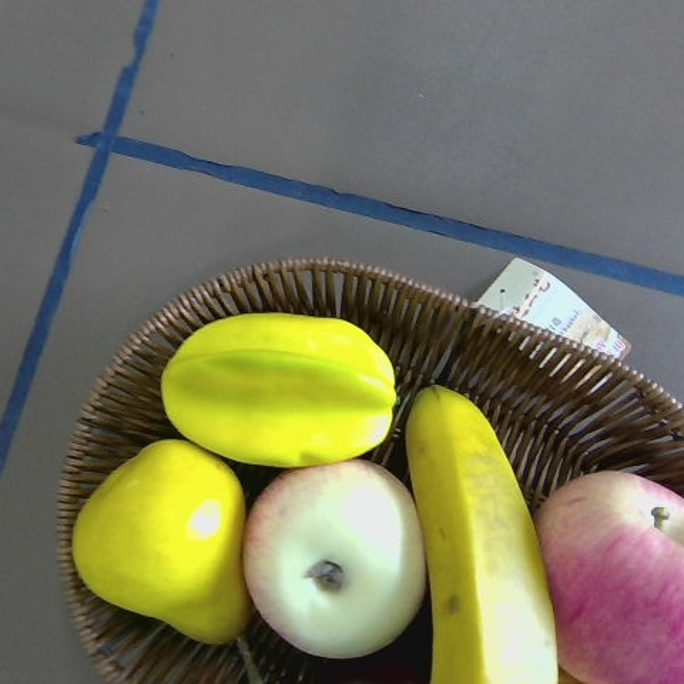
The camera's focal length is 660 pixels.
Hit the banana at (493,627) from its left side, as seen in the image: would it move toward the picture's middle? No.
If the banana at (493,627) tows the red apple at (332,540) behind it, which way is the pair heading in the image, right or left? Right.
